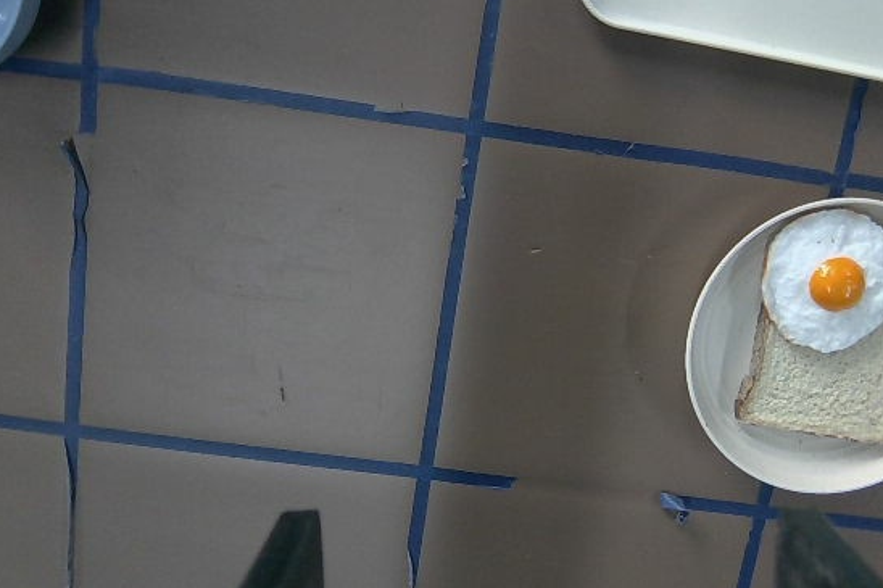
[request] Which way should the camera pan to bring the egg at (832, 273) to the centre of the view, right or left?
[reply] Right.
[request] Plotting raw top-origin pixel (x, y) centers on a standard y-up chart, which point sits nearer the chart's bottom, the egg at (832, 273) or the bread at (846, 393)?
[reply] The egg.
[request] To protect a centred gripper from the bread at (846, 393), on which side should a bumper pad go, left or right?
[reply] Right.
